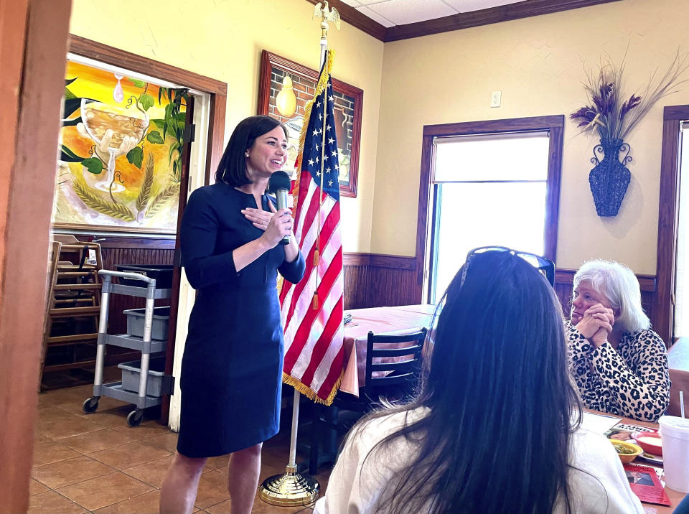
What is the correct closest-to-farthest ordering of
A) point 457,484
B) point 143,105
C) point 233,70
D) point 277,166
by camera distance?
1. point 457,484
2. point 277,166
3. point 233,70
4. point 143,105

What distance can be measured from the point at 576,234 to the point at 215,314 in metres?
3.40

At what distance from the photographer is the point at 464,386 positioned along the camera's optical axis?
34.1 inches

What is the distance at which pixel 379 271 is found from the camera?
5418 mm

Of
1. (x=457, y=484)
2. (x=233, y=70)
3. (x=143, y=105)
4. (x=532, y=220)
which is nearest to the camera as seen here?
(x=457, y=484)

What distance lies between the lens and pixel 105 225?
5.22 meters

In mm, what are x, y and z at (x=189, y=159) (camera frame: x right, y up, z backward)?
(-1022, 643, -3764)

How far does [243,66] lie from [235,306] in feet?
8.79

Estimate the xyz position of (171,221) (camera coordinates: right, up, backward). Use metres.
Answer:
(-1.74, 0.36, -5.74)

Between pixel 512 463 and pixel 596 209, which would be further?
pixel 596 209

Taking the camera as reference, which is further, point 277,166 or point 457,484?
point 277,166

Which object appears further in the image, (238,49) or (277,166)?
(238,49)

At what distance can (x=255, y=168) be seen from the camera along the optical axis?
195 cm

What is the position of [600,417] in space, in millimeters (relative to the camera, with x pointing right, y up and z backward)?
(745, -467, -1659)

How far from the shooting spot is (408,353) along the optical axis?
286 centimetres

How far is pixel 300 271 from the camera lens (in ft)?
6.97

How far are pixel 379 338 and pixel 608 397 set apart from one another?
43.1 inches

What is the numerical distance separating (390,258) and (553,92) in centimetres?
197

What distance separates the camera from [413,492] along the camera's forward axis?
2.73ft

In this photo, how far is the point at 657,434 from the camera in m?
1.53

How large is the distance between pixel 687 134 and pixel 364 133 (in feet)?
8.50

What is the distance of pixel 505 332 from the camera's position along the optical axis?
2.84ft

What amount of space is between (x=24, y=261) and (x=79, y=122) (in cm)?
503
